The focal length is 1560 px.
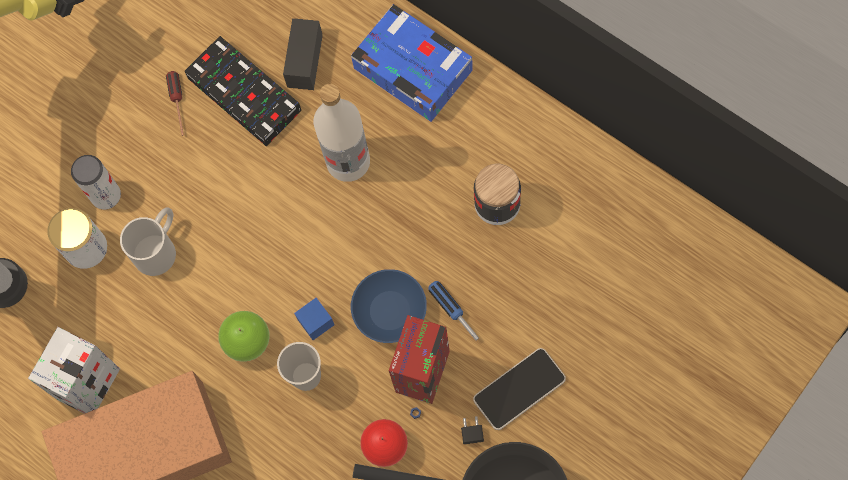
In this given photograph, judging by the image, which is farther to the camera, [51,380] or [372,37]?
[372,37]

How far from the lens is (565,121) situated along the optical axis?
267.6 cm

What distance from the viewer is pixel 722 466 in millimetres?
2489

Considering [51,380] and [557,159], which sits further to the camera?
[557,159]

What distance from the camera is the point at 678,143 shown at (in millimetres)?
2522

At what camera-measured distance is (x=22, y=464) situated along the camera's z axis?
2.544 meters

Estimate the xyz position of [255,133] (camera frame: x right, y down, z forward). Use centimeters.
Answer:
(-28.8, -18.2, 266.5)

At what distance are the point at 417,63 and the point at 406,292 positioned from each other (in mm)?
394

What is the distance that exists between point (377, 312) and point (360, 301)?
3.4cm

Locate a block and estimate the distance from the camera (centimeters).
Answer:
(314, 319), 254.7 centimeters

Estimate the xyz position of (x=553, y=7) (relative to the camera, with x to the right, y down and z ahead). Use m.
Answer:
(0.200, -0.358, 2.404)

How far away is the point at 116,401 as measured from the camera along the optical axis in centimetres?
247.2

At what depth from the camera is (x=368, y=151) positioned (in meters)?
2.644

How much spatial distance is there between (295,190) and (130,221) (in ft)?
0.941

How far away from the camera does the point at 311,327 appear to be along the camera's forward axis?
8.345 feet

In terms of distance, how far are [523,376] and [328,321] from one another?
0.330 meters

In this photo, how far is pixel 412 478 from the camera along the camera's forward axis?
2398 millimetres

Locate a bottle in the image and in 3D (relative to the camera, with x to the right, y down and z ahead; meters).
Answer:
[341,136], at (-0.131, -0.164, 2.476)
